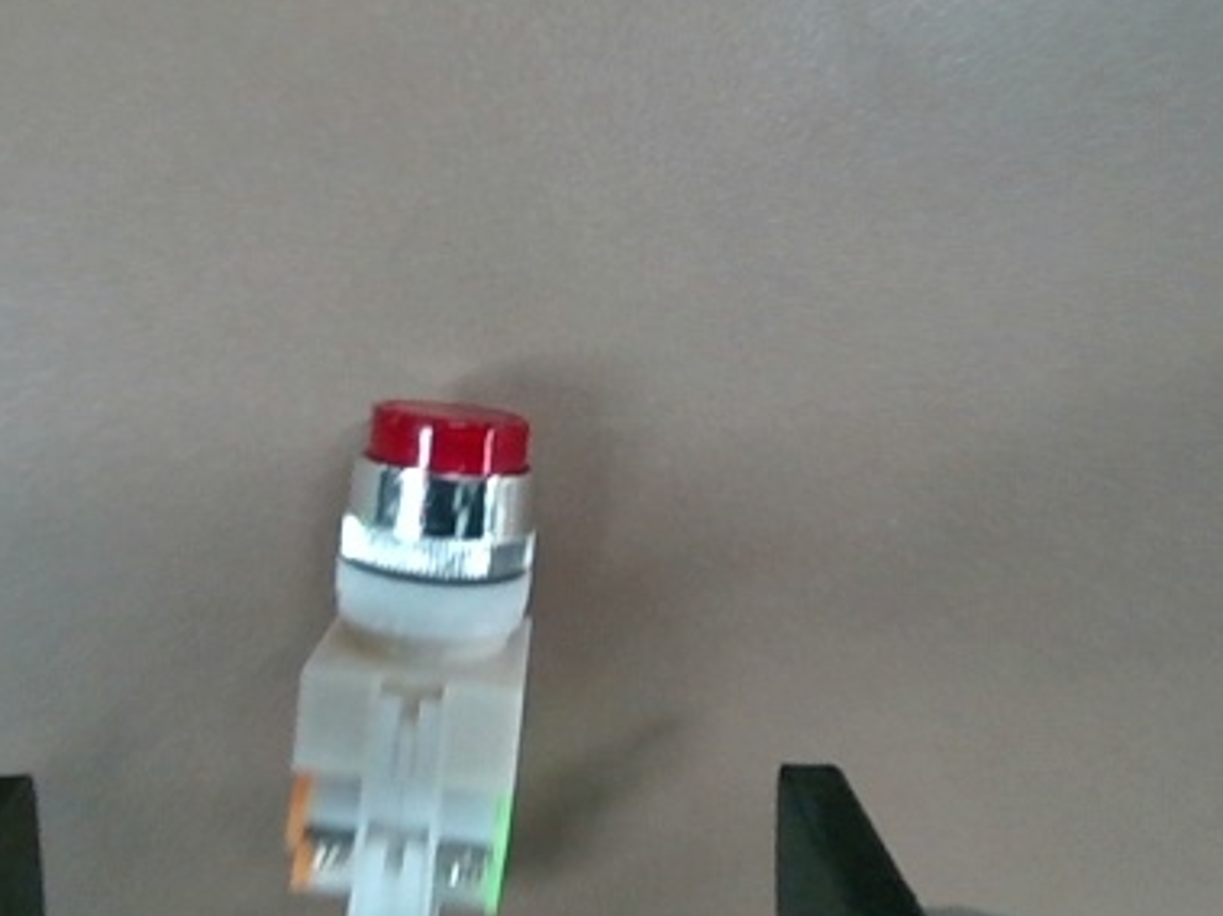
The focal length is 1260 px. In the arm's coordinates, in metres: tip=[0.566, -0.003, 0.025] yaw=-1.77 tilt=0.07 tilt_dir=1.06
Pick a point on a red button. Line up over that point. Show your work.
Red button: pixel (424, 669)
Where the gripper would land: (424, 770)
Gap right in the image ≈ -0.001 m
Gap up in the image ≈ 0.013 m
Image right, in the arm's axes = (cos(yaw), sin(yaw)) = (cos(-1.77), sin(-1.77)) = (-0.198, -0.980)
Image up, in the arm's axes = (-sin(yaw), cos(yaw)) = (0.980, -0.198)
Move = gap right × image right + gap up × image up = -0.001 × (-0.198, -0.980) + 0.013 × (0.980, -0.198) = (0.013, -0.002) m
New position = tip + move = (0.566, -0.003) + (0.013, -0.002) = (0.579, -0.005) m
Length of the move = √(0.013² + (-0.002)²) = 0.013 m
Already lined up (within 0.02 m)? 0.013 < 0.02, so yes
